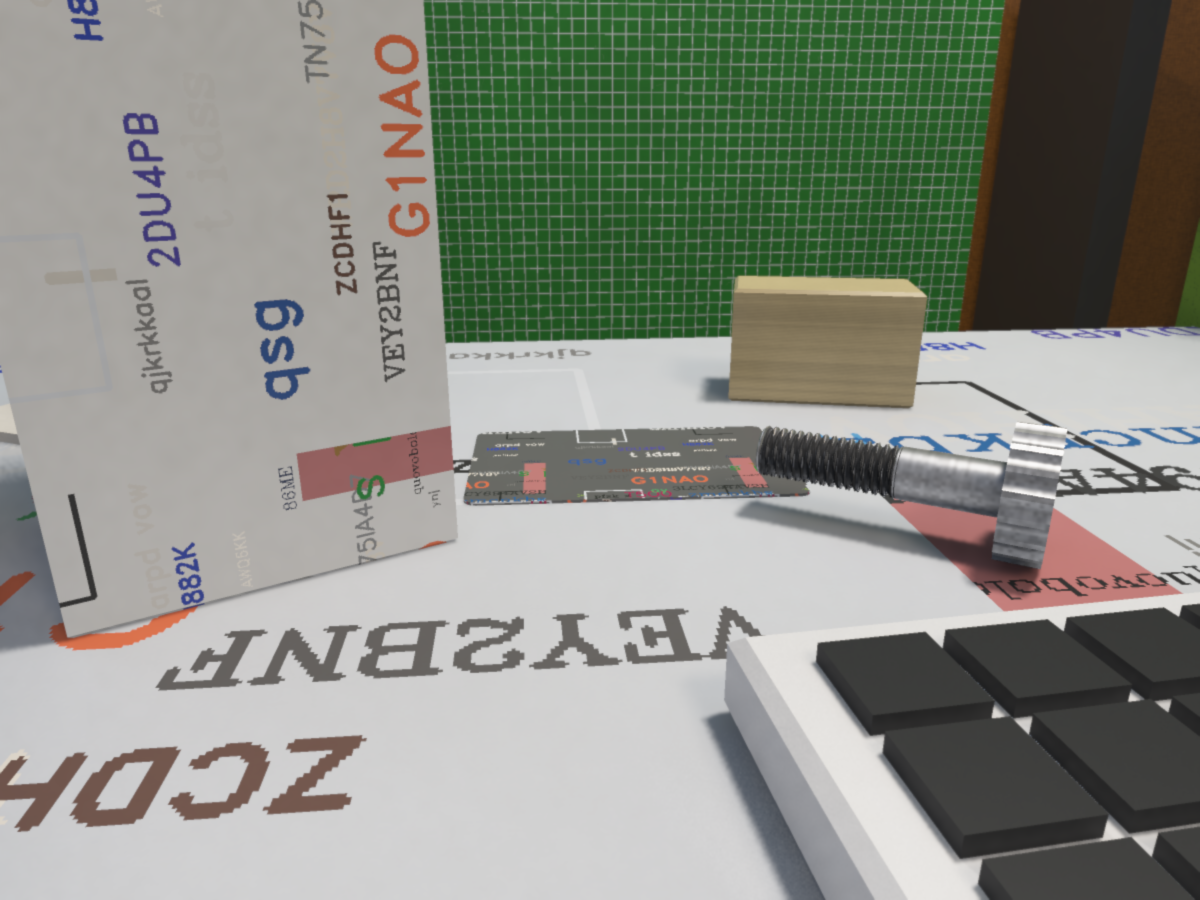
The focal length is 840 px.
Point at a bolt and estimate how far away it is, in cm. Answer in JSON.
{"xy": [937, 479], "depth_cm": 17.4}
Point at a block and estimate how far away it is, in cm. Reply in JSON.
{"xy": [826, 341], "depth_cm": 27.4}
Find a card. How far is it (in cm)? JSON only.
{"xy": [620, 466], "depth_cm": 22.6}
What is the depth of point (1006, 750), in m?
0.09
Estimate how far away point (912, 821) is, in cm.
8.9
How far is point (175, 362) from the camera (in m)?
0.14
